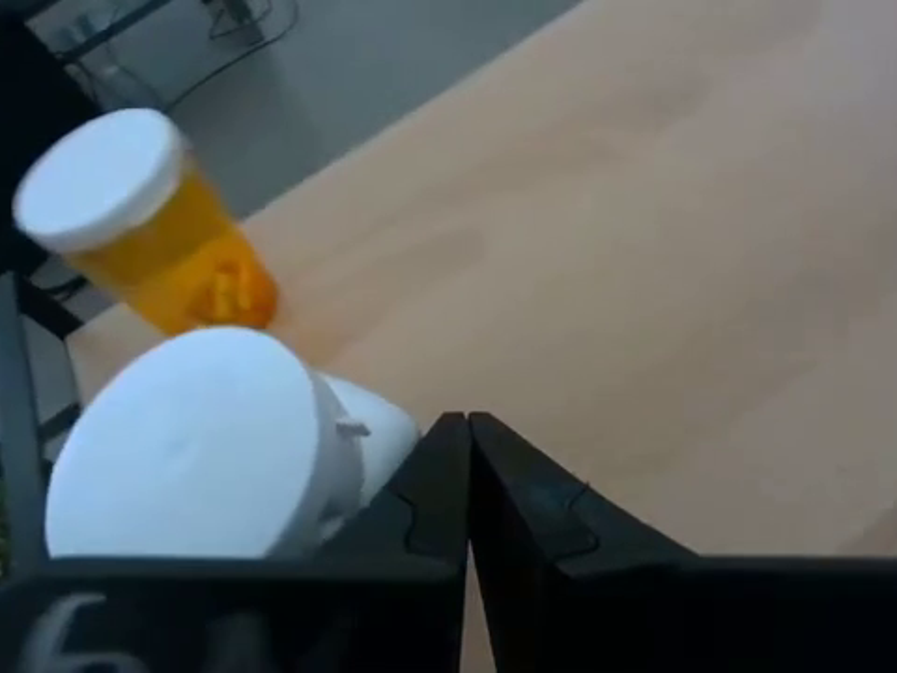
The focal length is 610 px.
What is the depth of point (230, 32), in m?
2.286
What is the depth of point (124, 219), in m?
0.141
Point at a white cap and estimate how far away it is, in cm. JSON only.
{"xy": [101, 180], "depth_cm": 14.6}
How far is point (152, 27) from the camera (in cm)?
246.0
